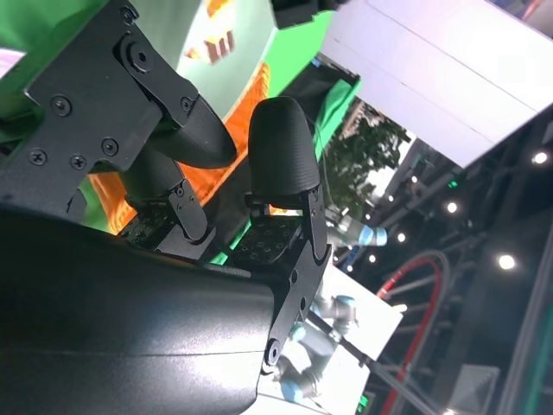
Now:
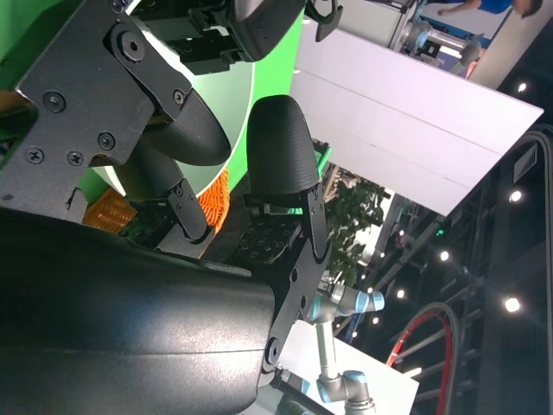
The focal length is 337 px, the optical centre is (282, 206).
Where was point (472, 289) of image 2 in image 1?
[471, 242]
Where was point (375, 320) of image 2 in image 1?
[372, 258]
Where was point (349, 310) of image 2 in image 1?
[353, 241]
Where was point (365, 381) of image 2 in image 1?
[354, 306]
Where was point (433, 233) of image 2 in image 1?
[446, 183]
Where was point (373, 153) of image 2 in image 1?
[403, 93]
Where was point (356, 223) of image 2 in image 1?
[371, 163]
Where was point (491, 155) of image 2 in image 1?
[525, 110]
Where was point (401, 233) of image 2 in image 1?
[414, 179]
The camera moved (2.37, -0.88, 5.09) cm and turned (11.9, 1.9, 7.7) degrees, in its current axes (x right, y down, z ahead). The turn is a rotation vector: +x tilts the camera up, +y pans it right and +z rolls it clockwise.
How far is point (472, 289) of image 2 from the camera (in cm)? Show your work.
Same point in image 1: (471, 242)
Lens distortion: small
Corrected for the turn = (471, 242) rotated by (-11.9, -1.9, -7.7) degrees = (471, 288)
Parallax in x = 471 − 472 = -1 px, too small to triangulate
Depth ≈ 444.3 cm
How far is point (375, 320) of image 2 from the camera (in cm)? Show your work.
Same point in image 1: (372, 258)
Lens distortion: small
Corrected for the turn = (372, 258) rotated by (-11.9, -1.9, -7.7) degrees = (376, 319)
Parallax in x = 376 − 375 = 1 px, too small to triangulate
Depth ≈ 603.9 cm
